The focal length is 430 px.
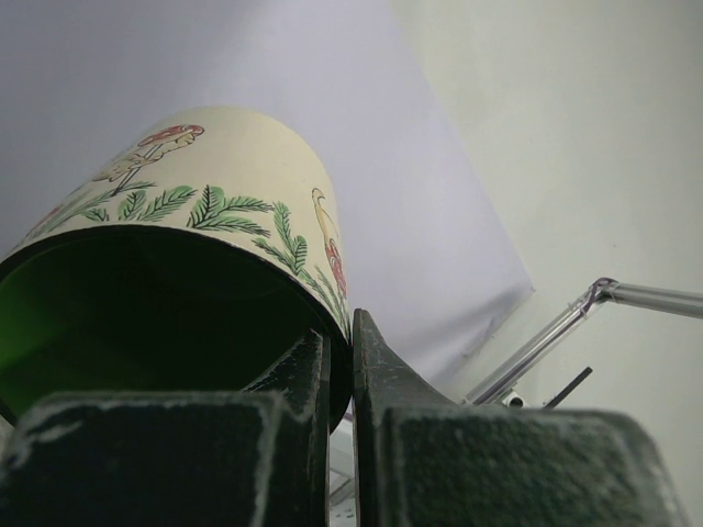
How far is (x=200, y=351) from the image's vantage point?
173mm

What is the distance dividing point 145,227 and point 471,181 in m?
0.85

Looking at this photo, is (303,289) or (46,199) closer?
(303,289)

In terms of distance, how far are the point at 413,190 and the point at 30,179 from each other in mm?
640

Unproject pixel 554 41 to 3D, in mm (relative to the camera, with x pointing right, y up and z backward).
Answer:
(438, 485, -916)

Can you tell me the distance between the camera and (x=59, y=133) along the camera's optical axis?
25.72 inches

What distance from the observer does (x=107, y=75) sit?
0.66 metres

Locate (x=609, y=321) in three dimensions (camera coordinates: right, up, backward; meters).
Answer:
(0.633, -0.134, -1.044)

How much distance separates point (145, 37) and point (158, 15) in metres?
0.04

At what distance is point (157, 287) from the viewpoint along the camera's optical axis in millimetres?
177

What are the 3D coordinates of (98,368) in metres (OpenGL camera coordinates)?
(-0.087, -0.035, -0.147)

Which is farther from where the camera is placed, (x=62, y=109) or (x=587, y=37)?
(x=587, y=37)

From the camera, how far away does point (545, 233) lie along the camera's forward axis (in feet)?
3.21

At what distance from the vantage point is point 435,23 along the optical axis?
32.77 inches

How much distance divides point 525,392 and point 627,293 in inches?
13.13

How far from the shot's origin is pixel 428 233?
2.825ft

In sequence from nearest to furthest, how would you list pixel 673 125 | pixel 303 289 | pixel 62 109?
pixel 303 289, pixel 62 109, pixel 673 125

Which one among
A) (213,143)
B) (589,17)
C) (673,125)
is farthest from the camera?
(673,125)

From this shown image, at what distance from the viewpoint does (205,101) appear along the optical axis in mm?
705

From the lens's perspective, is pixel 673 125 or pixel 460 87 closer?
pixel 460 87

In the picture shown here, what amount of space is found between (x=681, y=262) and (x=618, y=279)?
0.20m

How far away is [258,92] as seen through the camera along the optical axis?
72.8cm

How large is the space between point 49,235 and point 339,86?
74.2 centimetres
